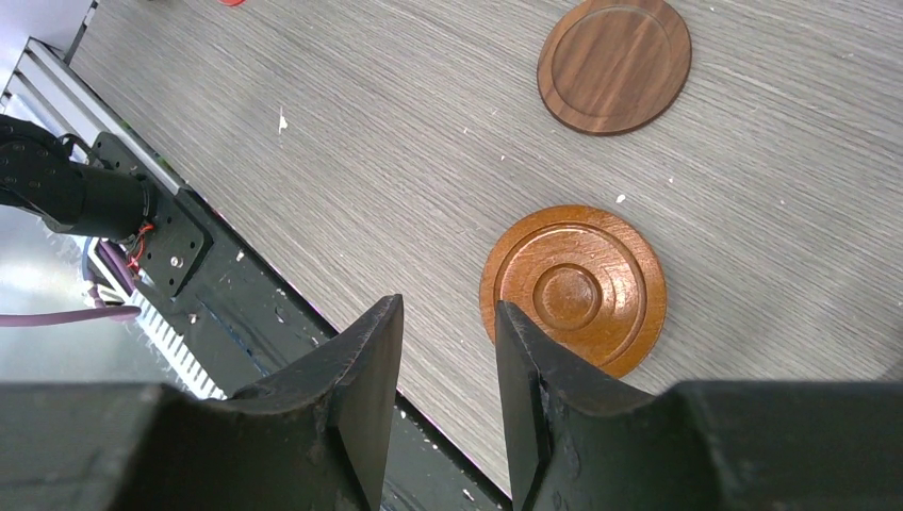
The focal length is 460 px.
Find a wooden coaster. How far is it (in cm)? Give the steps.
Position in the image: (572, 263)
Edge pixels: (488, 259), (665, 309)
Apparent size = sqrt((665 - 488)^2 + (309 - 259)^2) = 184 px
True size ≈ 10.7 cm
Depth = focal length * true size / apparent size = 460 * 10.7 / 184 = 26.8 cm
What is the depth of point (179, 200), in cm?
42.2
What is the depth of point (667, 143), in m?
0.269
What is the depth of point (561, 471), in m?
0.060
